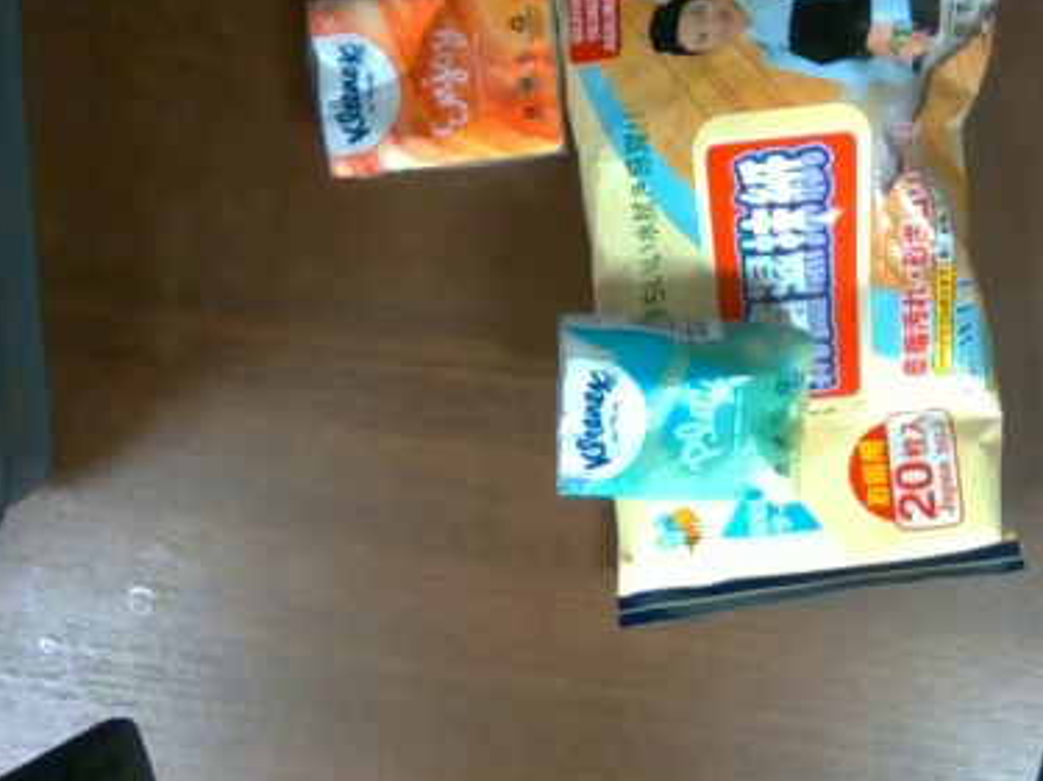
### Give me a length estimate for the small teal-green plastic packet.
Around 7.3 cm

### Can you estimate how wide the small teal-green plastic packet actually is?
Around 5.1 cm

### How far away from the viewer does the small teal-green plastic packet sit?
Around 26.0 cm

